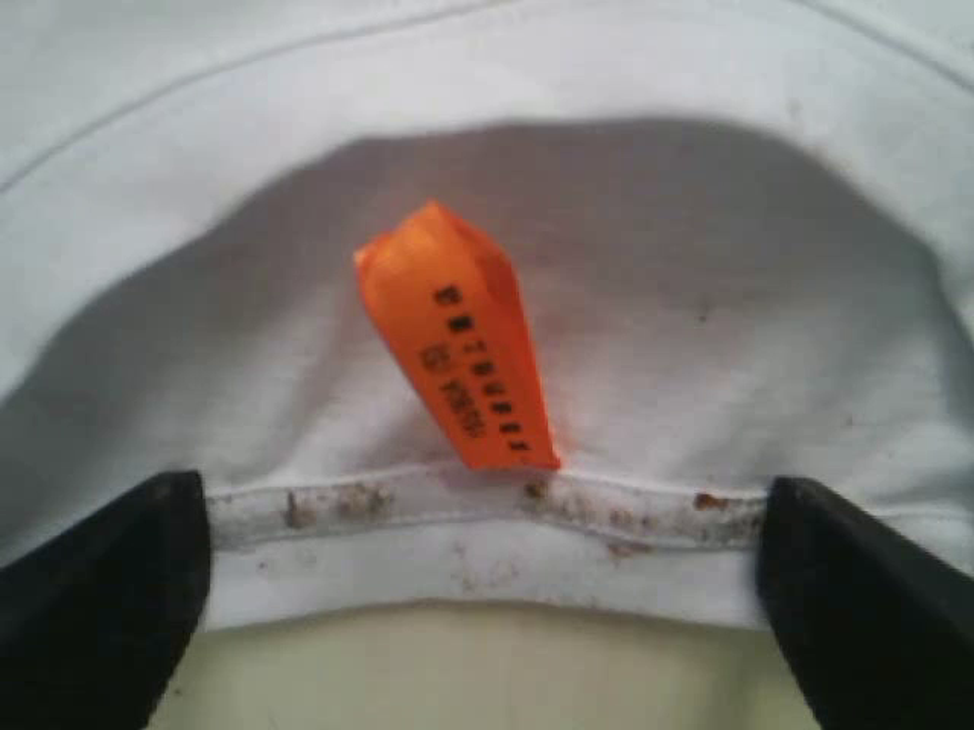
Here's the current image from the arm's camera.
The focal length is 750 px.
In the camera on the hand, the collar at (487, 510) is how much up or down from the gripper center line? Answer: Nudge it 0.4 cm up.
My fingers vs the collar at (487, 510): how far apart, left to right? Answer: Approximately 0.1 cm to the left.
